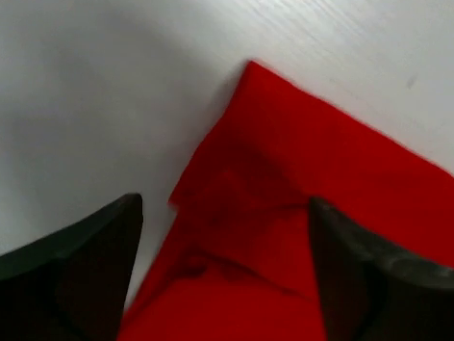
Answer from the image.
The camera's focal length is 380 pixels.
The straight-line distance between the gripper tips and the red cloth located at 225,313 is 4.0 in.
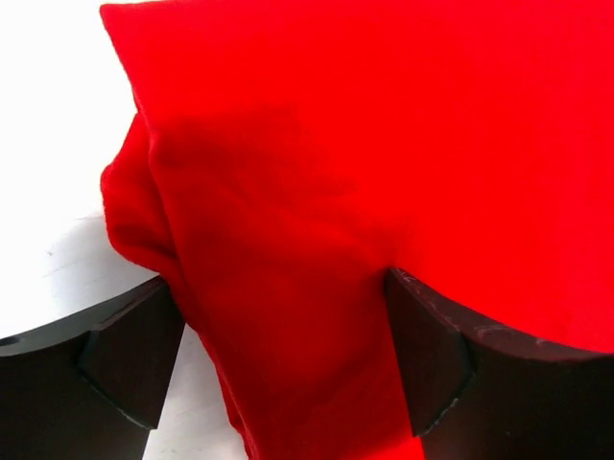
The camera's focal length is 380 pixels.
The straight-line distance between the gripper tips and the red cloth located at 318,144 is 2.1 in.
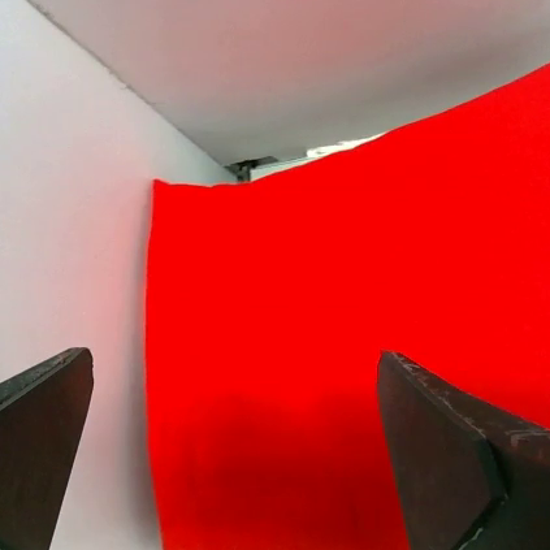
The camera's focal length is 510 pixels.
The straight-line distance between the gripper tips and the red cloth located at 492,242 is 6.5 in.
